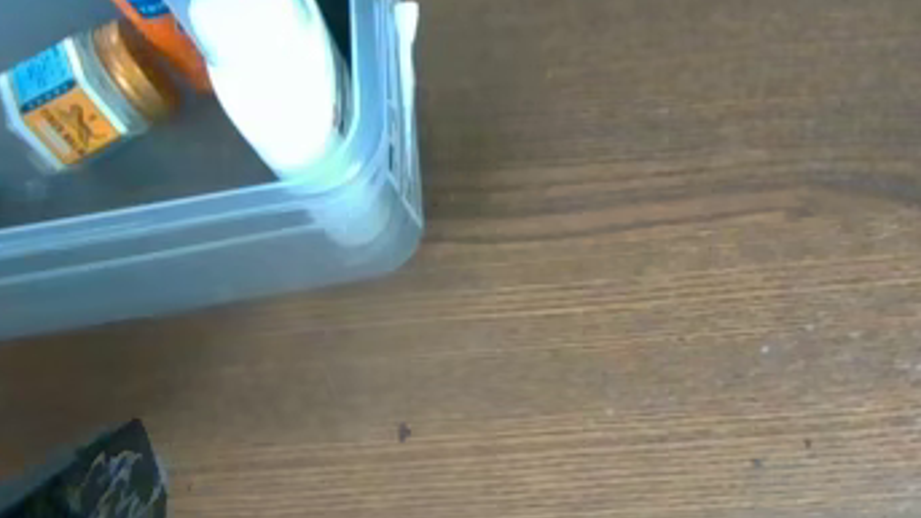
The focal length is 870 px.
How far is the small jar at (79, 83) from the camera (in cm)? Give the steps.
Physical size ≈ 4.0 cm
Opposite edges: (60, 44), (112, 147)
Size in the image = √((112 − 60)² + (147 − 44)²) = 115 px
Depth = focal length × physical size ÷ size in the image = 870 × 4.0 ÷ 115 = 30.3 cm
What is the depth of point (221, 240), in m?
0.238
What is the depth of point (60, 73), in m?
0.302
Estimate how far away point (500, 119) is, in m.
0.335
